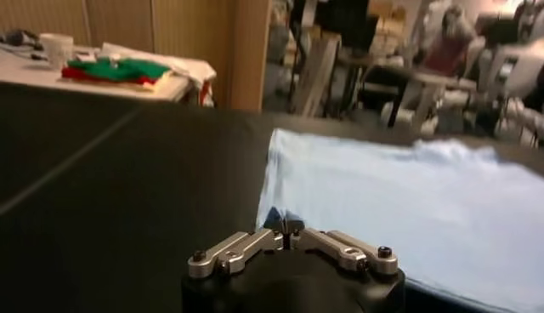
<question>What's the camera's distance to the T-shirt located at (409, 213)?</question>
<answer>15.6 inches</answer>
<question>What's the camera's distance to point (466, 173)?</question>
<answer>20.9 inches</answer>
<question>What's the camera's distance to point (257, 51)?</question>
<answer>61.0 inches</answer>
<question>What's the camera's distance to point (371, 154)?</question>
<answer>21.9 inches</answer>
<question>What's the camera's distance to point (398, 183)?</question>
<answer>18.4 inches</answer>
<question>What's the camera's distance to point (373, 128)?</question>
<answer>27.4 inches</answer>
